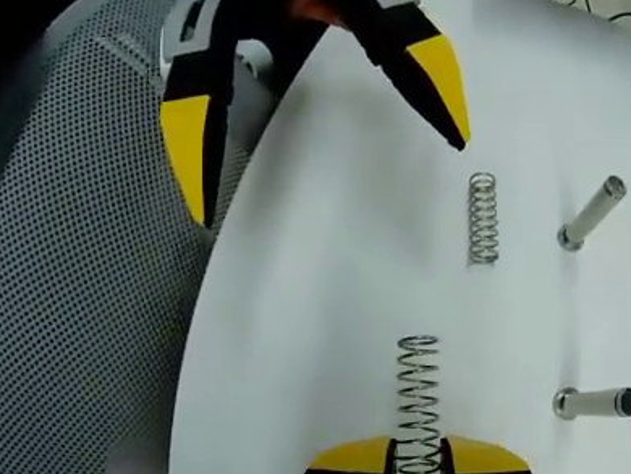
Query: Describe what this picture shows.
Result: Black and yellow gripper fingers reach over a white table with metal coil springs and shiny cylindrical posts, beside a grey perforated surface.
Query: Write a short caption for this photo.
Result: Yellow-tipped grippers at work with metal springs on a white tabletop.
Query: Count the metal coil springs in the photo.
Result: There are two metal coil springs.
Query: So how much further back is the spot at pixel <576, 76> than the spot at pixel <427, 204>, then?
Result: about 0.031 meters
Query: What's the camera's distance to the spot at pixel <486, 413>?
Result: about 0.130 meters
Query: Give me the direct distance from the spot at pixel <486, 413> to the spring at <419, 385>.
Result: about 0.036 meters
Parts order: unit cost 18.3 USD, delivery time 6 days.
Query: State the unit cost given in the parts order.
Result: The unit cost is 18.3 USD.
